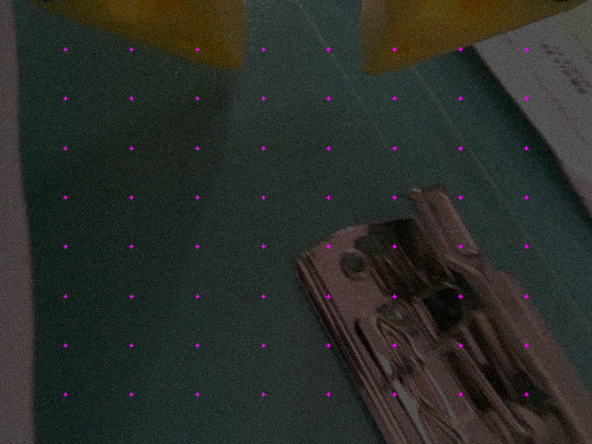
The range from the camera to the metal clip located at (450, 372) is 8 cm.
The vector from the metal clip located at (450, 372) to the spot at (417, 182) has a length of 4 cm.
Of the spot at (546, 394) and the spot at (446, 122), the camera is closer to the spot at (546, 394).
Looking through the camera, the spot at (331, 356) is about 8 cm away.
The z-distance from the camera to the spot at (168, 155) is 8 cm.
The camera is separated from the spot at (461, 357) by 8 cm.
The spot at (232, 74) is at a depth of 10 cm.
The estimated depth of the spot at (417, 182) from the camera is 10 cm.
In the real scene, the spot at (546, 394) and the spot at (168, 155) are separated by 7 cm, point to point.
